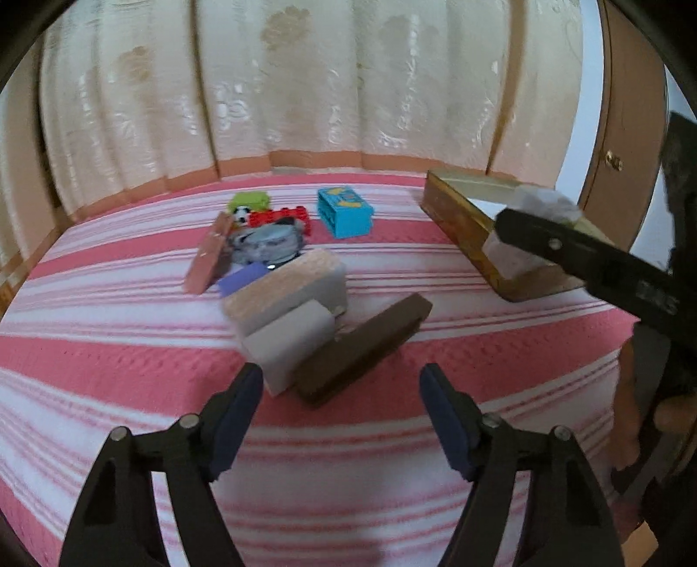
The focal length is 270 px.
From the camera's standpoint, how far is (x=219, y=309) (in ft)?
0.619

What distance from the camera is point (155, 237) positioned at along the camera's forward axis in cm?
26.9

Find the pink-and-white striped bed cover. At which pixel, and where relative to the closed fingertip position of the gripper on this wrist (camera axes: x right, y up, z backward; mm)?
[131, 371], offset (-149, -17, -10)

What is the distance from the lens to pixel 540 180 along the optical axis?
18.54 inches

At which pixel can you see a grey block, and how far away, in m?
(290, 345), 0.126 m

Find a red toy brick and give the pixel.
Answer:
[275,215]

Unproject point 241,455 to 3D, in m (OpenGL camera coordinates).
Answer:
(-0.052, -0.082, -0.115)

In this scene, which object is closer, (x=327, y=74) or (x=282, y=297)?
(x=282, y=297)

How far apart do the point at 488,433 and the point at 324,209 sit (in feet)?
0.864

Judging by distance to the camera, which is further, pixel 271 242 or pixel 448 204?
pixel 448 204

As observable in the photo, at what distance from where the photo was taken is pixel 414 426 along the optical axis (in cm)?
13.1

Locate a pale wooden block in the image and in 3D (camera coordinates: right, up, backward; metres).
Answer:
(283, 284), at (-0.033, 0.008, -0.149)

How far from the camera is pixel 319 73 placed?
291 millimetres

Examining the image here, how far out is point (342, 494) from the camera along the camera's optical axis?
10.3 cm

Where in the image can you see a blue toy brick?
(344, 212)

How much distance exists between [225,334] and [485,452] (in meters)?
0.167

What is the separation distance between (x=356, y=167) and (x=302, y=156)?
9.6 cm

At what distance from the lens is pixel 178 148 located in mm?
325

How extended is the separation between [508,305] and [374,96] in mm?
371

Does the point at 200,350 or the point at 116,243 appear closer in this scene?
the point at 200,350

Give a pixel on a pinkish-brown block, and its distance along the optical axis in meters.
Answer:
[209,257], 0.179 meters

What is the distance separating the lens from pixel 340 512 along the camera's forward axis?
9.6 cm

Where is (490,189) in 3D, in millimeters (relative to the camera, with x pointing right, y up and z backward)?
(233, 169, -344)
